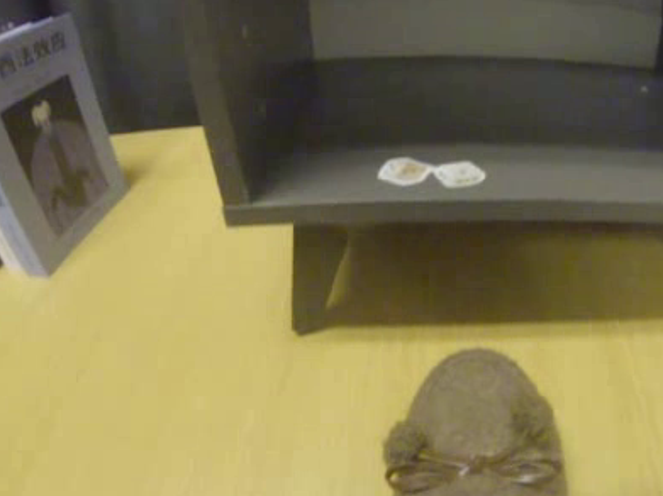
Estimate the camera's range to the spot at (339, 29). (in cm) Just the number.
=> 53.0
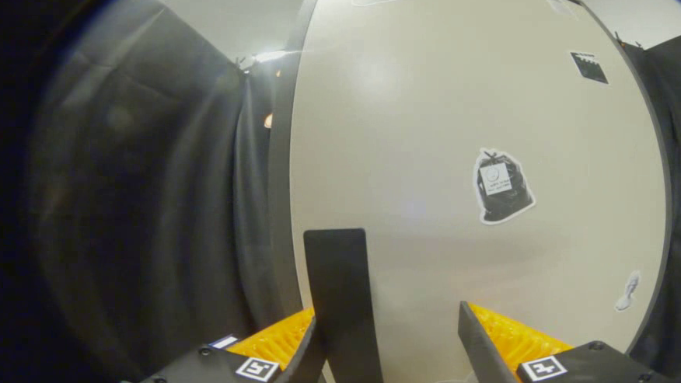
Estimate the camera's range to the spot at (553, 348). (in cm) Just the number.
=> 5.4
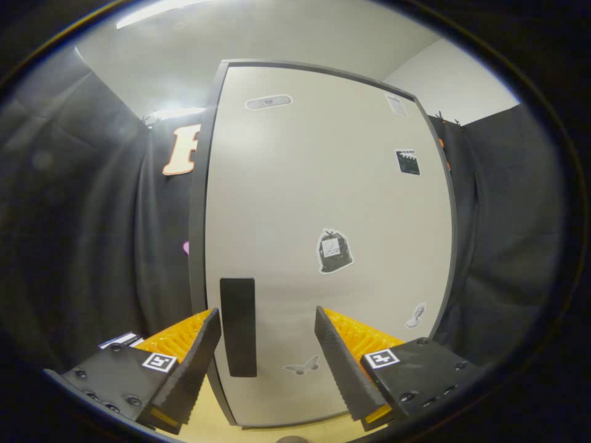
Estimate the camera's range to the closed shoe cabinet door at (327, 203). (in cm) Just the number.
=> 21.1
